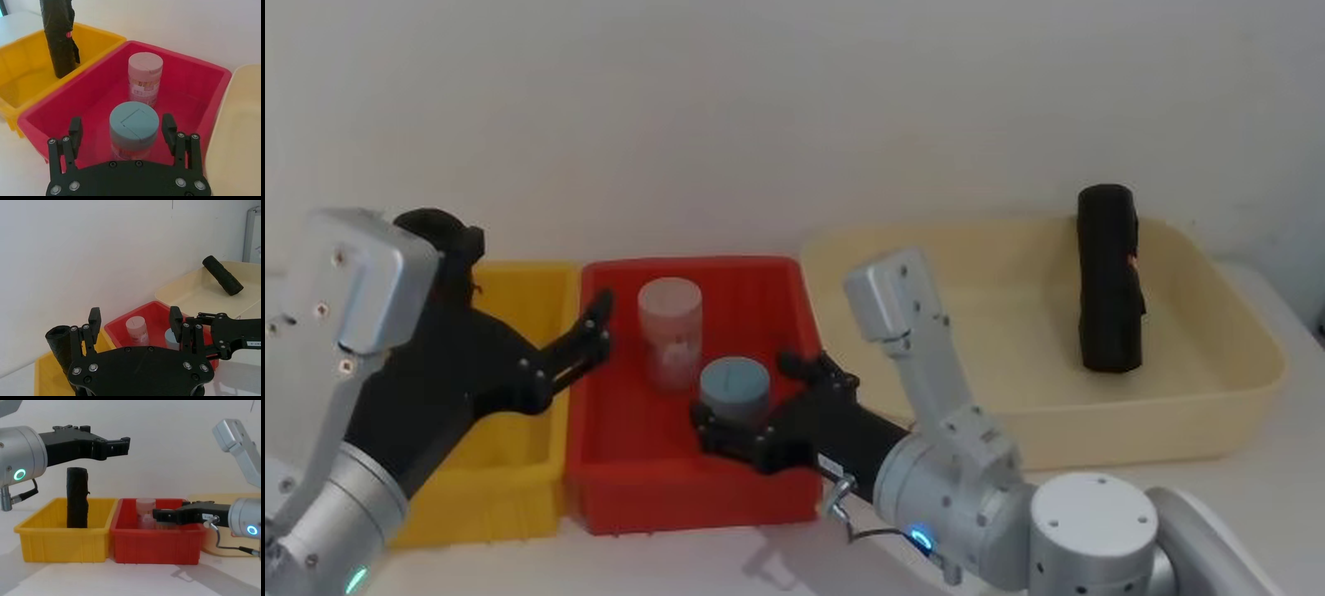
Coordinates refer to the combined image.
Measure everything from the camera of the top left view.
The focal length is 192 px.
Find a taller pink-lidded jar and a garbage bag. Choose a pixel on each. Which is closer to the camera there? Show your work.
Taller pink-lidded jar: pixel (145, 76), depth ≈ 26.3 cm
Garbage bag: pixel (58, 35), depth ≈ 31.9 cm
Compare the depths: 26.3 < 31.9
Answer: taller pink-lidded jar
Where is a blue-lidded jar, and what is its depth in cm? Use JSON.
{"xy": [134, 120], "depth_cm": 18.8}
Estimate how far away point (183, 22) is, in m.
0.36
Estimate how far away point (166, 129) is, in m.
0.16
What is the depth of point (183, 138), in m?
0.15
